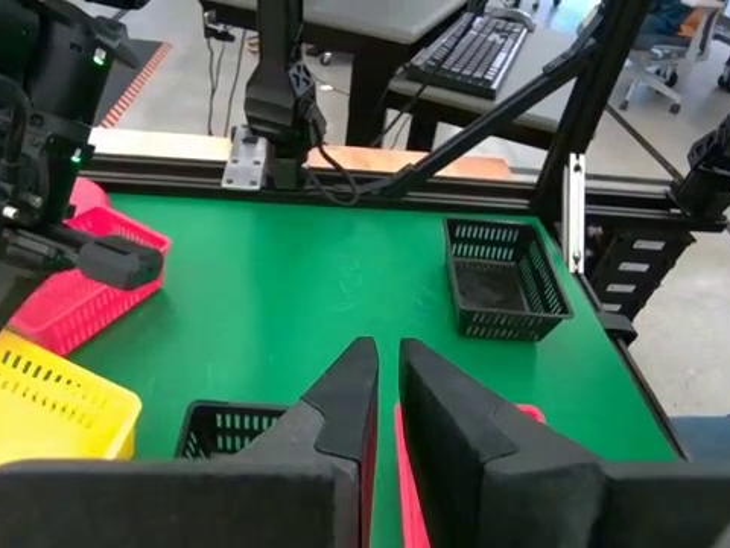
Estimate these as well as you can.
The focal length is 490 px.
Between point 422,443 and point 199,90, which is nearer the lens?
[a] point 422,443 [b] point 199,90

a

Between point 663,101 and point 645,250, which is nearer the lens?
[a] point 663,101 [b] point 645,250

b

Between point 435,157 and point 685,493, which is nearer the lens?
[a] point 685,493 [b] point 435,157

a

